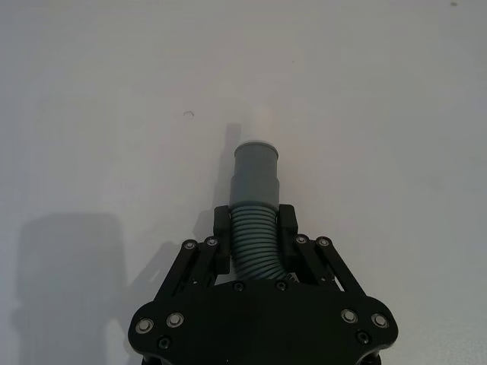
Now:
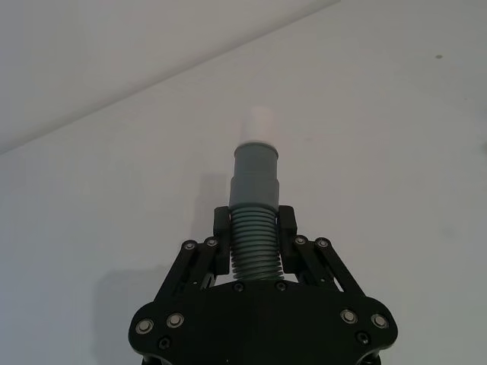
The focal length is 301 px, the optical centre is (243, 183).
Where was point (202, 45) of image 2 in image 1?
out of view
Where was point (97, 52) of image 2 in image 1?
out of view
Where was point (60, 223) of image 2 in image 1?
out of view
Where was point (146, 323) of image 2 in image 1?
on the gripper
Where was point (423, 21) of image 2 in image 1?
out of view
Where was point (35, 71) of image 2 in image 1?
out of view
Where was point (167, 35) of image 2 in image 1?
out of view
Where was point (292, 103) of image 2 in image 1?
out of view
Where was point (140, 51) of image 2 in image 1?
out of view
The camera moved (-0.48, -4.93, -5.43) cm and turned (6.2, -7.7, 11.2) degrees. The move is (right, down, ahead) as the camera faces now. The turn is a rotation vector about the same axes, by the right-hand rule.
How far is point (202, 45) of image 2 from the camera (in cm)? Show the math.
In image 1: out of view, so can't triangulate
Depth by eye ≈ 34.6 cm
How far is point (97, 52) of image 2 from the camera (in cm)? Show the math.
In image 1: out of view, so can't triangulate
Depth by eye ≈ 31.3 cm
